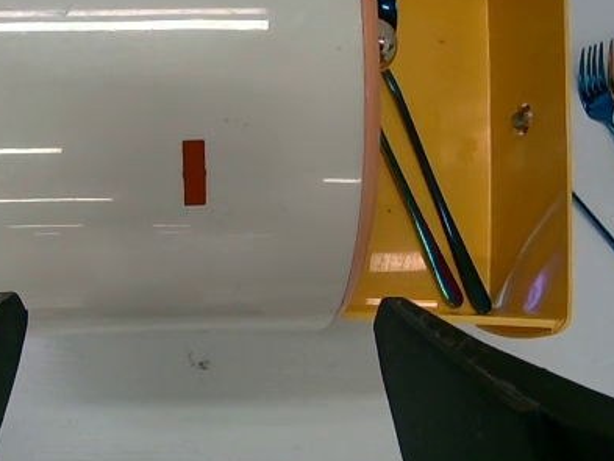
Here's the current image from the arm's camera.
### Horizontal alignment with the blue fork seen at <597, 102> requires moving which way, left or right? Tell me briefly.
Right, no doubt.

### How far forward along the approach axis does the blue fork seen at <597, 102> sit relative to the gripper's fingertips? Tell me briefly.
Roughly 12 in.

